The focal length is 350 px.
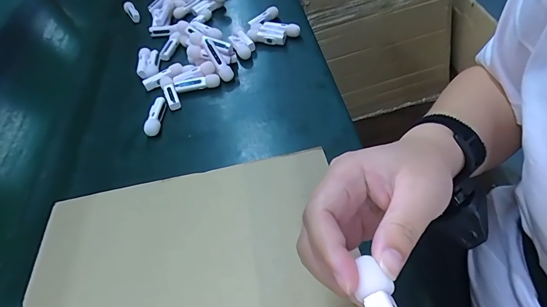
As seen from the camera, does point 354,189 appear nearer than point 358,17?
Yes

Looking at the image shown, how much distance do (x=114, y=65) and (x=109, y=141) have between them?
22.0 cm

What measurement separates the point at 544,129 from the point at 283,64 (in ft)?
1.22

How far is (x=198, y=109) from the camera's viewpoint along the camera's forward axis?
491 millimetres

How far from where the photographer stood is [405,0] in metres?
0.67

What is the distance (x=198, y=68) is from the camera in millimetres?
505

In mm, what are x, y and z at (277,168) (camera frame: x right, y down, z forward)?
(4, 16, 376)

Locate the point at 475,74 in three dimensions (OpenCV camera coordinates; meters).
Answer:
(0.205, -0.080, 0.353)

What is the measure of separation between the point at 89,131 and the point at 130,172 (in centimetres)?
14.1

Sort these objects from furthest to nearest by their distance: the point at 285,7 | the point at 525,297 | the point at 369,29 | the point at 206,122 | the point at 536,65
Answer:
the point at 369,29, the point at 285,7, the point at 206,122, the point at 525,297, the point at 536,65

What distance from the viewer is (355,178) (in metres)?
0.20

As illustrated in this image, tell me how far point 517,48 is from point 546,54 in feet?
0.17

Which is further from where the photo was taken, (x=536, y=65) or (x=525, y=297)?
(x=525, y=297)

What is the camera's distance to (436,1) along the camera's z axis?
26.79 inches

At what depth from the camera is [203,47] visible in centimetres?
51.7

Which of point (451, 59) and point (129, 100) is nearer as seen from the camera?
point (129, 100)

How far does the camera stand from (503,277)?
12.79 inches

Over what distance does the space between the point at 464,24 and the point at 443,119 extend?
0.57m

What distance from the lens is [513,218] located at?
1.188ft

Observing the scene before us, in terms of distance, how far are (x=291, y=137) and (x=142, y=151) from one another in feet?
0.61

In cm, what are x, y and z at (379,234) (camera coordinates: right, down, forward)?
(5.6, 4.3, 18.3)

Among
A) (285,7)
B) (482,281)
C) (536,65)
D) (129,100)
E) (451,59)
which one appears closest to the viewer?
(536,65)

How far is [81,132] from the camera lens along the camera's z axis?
48.1 cm
